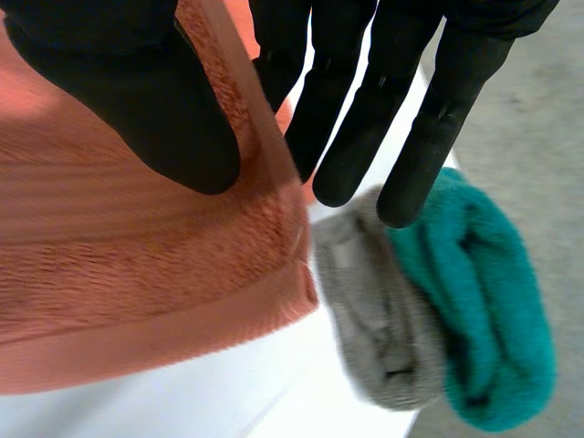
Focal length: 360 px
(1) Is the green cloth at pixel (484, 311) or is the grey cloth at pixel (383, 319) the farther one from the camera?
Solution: The grey cloth.
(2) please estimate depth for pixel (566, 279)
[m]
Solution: 0.569 m.
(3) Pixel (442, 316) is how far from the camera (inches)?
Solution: 9.5 in.
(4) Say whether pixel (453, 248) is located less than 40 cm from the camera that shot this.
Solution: Yes.
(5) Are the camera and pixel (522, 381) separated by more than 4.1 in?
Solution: Yes.
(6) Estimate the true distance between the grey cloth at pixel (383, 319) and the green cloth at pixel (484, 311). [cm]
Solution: 8.3 cm.
